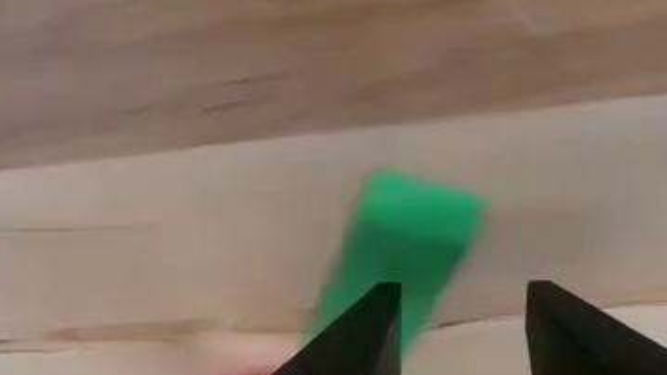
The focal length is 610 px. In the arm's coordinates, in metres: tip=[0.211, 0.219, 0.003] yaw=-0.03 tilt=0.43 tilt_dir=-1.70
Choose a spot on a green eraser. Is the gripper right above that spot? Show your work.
Green eraser: at (402, 252)
Where the gripper would land: (471, 254)
Offset right in the image ≈ -0.013 m
Offset up in the image ≈ 0.001 m
Image right, in the arm's axes = (cos(yaw), sin(yaw)) = (cos(-0.03), sin(-0.03)) = (1.000, -0.030)
Image up, in the arm's axes = (-sin(yaw), cos(yaw)) = (0.030, 1.000)
Move = offset right × image right + offset up × image up = -0.013 × (1.000, -0.030) + 0.001 × (0.030, 1.000) = (-0.013, 0.001) m
Goal = tip + move = (0.211, 0.219) + (-0.013, 0.001) = (0.198, 0.220) m
Distance to move = √((-0.013)² + 0.001²) = 0.013 m
Lined up (within 0.02 m)? 0.013 < 0.02, so yes
